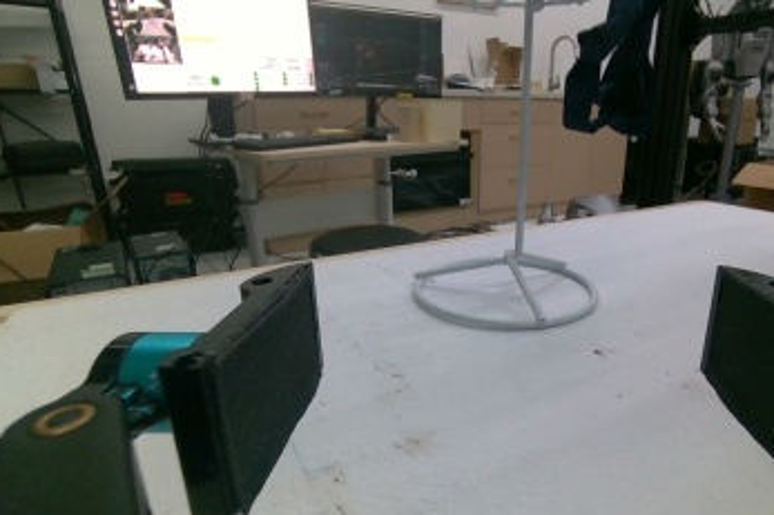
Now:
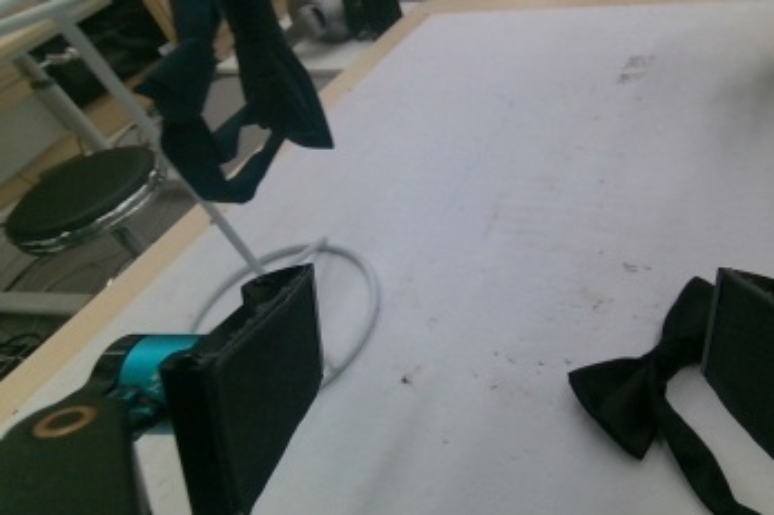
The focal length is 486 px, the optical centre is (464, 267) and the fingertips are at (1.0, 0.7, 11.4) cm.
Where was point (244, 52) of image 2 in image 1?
[620, 56]
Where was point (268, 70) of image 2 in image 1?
[630, 70]
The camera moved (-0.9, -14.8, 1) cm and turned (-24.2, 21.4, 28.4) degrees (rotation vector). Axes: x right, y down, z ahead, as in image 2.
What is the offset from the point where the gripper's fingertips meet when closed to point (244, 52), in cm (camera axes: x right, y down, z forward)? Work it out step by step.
Same point in image 1: (620, 56)
Lens distortion: small
Without the rotation = (620, 56) rotated by (24.2, -21.4, -28.4) degrees = (235, -280)
Shift in y = -280 - 52 = -332 px
Pixels from centre = -280 - 267 = -547 px
Depth = (focal length * move down - pixels from centre * move ahead) / shift = (486 * (-14.8) - (-547) * 1) / (-332) = (-7192.8 - (-547)) / (-332) = -6645.8 / (-332) = 20.0 cm
Right of the camera ≈ -9.2 cm
Down from the camera ≈ -9.0 cm
Offset = (right, down, depth) - fingertips = (-9.2, -9.0, 20.0) - (1.0, 0.7, 11.4) = (-10.2, -9.7, 8.6) cm
If I closed now, would that point be between the fingertips? no
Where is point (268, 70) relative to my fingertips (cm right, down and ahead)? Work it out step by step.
Same point in image 1: (630, 70)
Lens distortion: small
Without the rotation = (630, 70) rotated by (24.2, -21.4, -28.4) degrees = (258, -258)
Shift in y = -258 - 70 = -328 px
Pixels from centre = -258 - 267 = -525 px
Depth = (focal length * move down - pixels from centre * move ahead) / shift = (486 * (-14.8) - (-525) * 1) / (-328) = (-7192.8 - (-525)) / (-328) = -6667.8 / (-328) = 20.3 cm
Right of the camera = (x - centre x) * depth / focal length = (268 - 464) * 20.3 / 486 = -8.2 cm
Down from the camera = (y - centre y) * depth / focal length = (70 - 267) * 20.3 / 486 = -8.2 cm
Offset = (right, down, depth) - fingertips = (-8.2, -8.2, 20.3) - (1.0, 0.7, 11.4) = (-9.2, -8.9, 8.9) cm
If I closed now, would that point be between the fingertips? no
